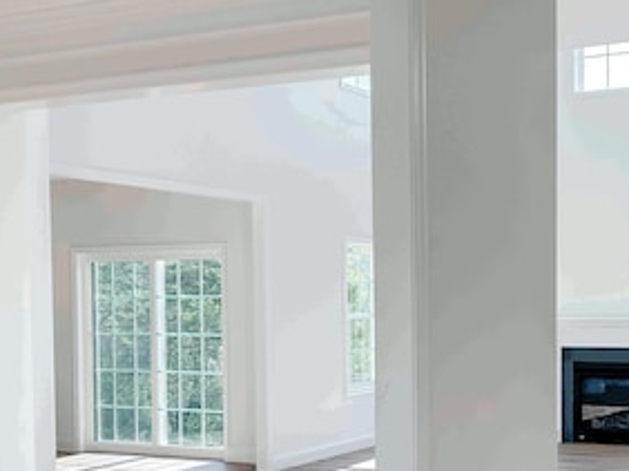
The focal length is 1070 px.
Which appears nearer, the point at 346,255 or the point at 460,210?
the point at 460,210

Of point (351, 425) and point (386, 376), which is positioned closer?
point (386, 376)

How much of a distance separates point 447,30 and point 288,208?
6495 mm

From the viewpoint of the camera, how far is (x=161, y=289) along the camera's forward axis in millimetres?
10161

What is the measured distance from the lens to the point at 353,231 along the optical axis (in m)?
10.4

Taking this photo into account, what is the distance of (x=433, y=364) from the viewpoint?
9.37ft

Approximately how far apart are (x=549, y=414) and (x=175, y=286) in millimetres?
6769

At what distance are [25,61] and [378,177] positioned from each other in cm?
256

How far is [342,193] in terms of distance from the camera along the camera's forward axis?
402 inches

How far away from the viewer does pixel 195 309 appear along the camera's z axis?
9950mm

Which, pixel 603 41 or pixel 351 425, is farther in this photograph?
pixel 351 425

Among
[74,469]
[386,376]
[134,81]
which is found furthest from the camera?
[74,469]

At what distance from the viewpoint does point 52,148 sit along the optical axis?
7.31m

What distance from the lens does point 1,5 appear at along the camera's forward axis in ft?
15.3

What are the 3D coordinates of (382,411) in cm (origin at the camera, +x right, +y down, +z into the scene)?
(18, 47, 282)

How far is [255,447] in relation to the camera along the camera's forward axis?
9468mm

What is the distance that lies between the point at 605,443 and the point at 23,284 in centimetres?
574

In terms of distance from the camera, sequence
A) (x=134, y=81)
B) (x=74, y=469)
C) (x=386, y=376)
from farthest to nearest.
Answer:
(x=74, y=469), (x=134, y=81), (x=386, y=376)

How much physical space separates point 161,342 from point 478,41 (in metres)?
7.35

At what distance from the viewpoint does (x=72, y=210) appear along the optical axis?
10.7 metres

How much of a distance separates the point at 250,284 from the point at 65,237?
2.22 meters

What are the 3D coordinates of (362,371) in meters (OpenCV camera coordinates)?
(0.46, 1.32, 10.35)

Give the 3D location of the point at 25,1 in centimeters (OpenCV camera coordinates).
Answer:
(-113, -92, 457)
